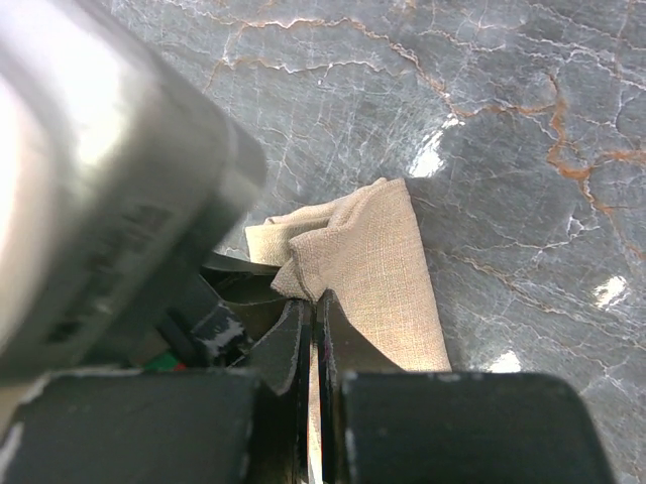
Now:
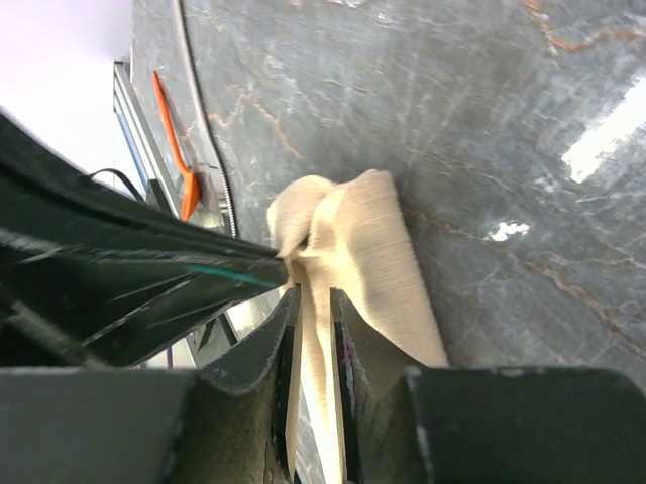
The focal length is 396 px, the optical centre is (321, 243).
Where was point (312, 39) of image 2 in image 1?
[249, 95]
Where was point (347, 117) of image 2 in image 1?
[290, 159]
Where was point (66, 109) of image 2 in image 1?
out of view
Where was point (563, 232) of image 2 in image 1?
[475, 231]
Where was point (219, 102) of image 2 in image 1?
hidden
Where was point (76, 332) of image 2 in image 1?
moved
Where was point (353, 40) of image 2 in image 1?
[293, 98]
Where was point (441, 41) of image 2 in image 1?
[373, 104]
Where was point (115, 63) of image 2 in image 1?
out of view
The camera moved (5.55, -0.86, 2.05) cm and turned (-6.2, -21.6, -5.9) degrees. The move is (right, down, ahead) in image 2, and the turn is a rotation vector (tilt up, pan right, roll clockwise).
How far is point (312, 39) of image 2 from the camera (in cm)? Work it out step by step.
In image 1: (249, 95)
Lens distortion: small
With the camera's turn undone = (249, 95) rotated by (6.2, 21.6, 5.9) degrees = (419, 42)
Parallax in x = 419 − 312 = 107 px
Pixels from centre = 419 − 321 = 98 px
Depth = (focal length × move right − pixels from centre × move ahead) / parallax = (396 × 5.55 − 98 × 2.05) / 107 = (2197.8 − 200.9) / 107 = 1996.9 / 107 = 18.7 cm
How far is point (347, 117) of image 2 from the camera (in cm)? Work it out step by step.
In image 1: (290, 159)
Lens distortion: small
With the camera's turn undone = (290, 159) rotated by (6.2, 21.6, 5.9) degrees = (456, 112)
Parallax in x = 456 − 347 = 109 px
Pixels from centre = 456 − 321 = 135 px
Depth = (focal length × move right − pixels from centre × move ahead) / parallax = (396 × 5.55 − 135 × 2.05) / 109 = (2197.8 − 276.75) / 109 = 1921.05 / 109 = 17.6 cm
